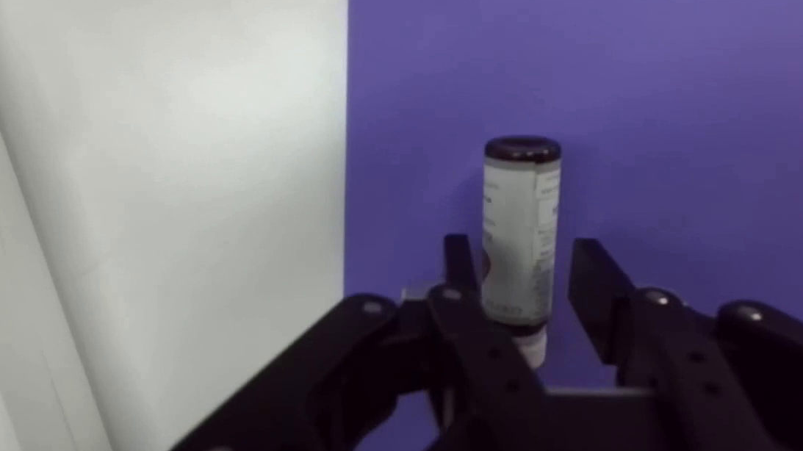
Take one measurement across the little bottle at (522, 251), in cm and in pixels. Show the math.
True size ≈ 2.3 cm
Endpoints: (484, 250), (555, 253)
Size in the image = √((555 − 484)² + (253 − 250)²) = 71 px
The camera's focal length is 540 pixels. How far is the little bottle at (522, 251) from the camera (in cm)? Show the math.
Distance from the camera = focal length × true size / size in the image = 540 × 2.3 / 71 = 17.5 cm
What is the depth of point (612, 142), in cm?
19.4
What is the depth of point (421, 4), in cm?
19.1
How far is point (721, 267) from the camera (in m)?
0.198
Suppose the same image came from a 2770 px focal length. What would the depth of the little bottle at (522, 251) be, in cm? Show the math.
Distance from the camera = focal length × true size / size in the image = 2770 × 2.3 / 71 = 89.7 cm
